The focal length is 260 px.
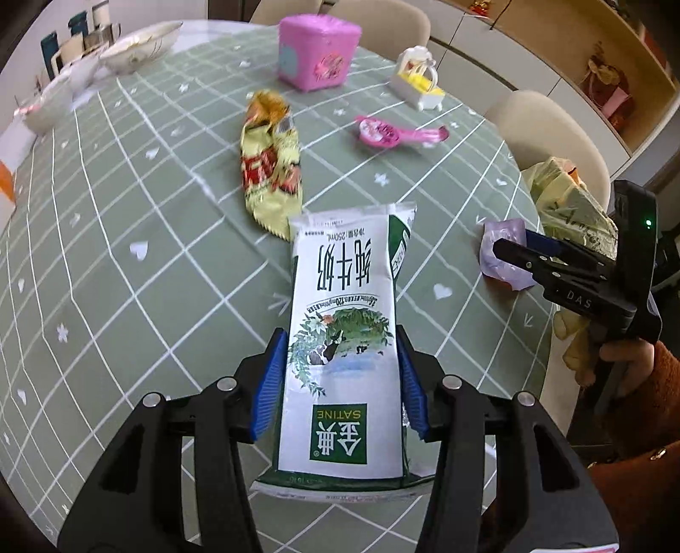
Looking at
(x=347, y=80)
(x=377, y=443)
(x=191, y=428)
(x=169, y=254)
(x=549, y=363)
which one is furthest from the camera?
(x=347, y=80)

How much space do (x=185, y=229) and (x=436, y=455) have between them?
9.36 inches

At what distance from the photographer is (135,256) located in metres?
0.147

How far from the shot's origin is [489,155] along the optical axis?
11.49 inches

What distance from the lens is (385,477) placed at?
7.5 cm

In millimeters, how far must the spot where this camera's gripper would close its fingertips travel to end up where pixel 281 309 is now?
45

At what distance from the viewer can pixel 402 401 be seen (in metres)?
0.094

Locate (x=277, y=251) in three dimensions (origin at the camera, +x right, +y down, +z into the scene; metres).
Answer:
(-0.041, -0.014, 0.172)

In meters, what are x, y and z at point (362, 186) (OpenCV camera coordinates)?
(0.021, -0.071, 0.211)

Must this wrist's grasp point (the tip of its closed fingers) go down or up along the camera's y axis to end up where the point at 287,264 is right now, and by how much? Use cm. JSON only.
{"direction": "up", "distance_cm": 3.9}

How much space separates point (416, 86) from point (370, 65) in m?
0.128

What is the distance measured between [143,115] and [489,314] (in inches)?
16.58

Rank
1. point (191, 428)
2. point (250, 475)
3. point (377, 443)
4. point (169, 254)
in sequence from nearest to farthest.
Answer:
point (191, 428)
point (377, 443)
point (250, 475)
point (169, 254)

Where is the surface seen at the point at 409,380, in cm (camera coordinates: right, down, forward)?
(2.7, 4.1, 8.8)

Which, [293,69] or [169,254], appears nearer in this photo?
[169,254]

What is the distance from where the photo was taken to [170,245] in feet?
0.513

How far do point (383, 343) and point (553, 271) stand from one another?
0.148 meters

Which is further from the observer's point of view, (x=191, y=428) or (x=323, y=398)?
(x=323, y=398)

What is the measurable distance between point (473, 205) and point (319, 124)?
0.582 feet

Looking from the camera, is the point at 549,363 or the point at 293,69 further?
the point at 293,69

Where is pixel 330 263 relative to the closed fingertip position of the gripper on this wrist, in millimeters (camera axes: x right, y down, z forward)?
(-4, -39, 6)

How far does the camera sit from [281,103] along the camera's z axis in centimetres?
19.8

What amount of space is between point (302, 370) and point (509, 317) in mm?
187

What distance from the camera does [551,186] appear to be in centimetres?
28.5

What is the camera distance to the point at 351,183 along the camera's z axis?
211 millimetres

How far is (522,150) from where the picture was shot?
1.179ft

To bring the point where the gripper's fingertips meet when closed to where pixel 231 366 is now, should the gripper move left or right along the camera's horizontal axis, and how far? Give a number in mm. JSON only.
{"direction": "left", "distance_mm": 62}
